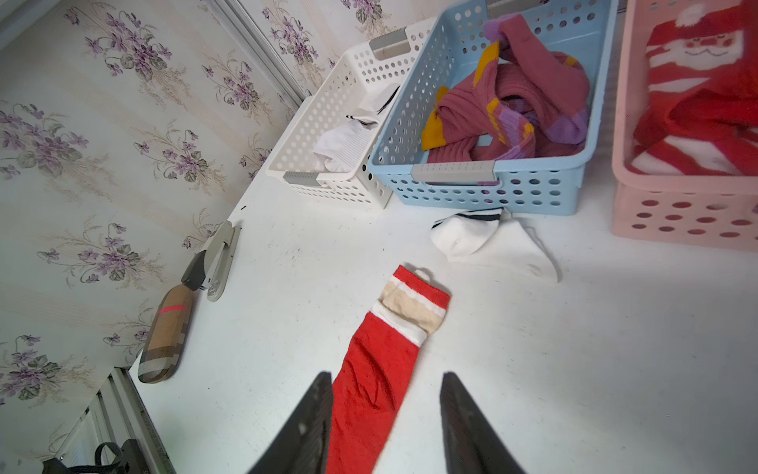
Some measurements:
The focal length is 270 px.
In the wrist camera, up or down from the end effector centerline, how far is the pink basket seen at (680, 209)? Answer in cm.
Estimate: 2.4 cm up.

Is the red sock seen at (406, 315) inside 40 cm of the manipulator's finger tips? Yes or no?
Yes.

Q: lateral offset of the pink basket seen at (680, 209) from the end effector's fingertips. Answer in cm.
Around 19.4 cm right.

Along the gripper's pointing direction, how far is the fingertip plane from the pink basket seen at (680, 209)? Answer in cm.
Something like 10.1 cm.

